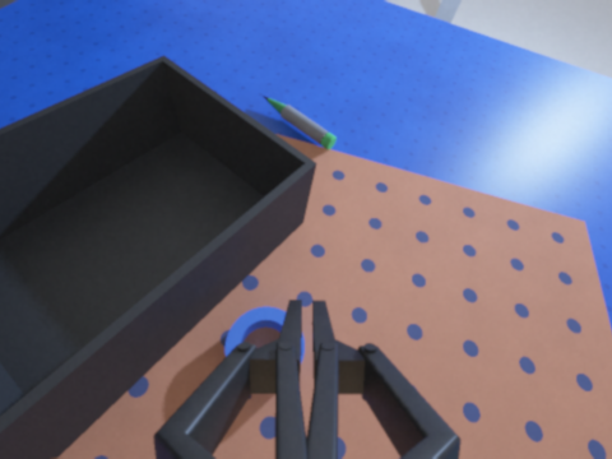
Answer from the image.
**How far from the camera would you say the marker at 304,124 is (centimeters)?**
Roughly 31.8 centimeters from the viewpoint.

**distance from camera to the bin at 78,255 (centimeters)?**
23.3 centimeters.

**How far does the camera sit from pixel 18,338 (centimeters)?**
About 20.1 centimeters.

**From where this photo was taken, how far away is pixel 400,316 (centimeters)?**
About 24.3 centimeters.

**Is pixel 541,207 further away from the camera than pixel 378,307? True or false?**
true

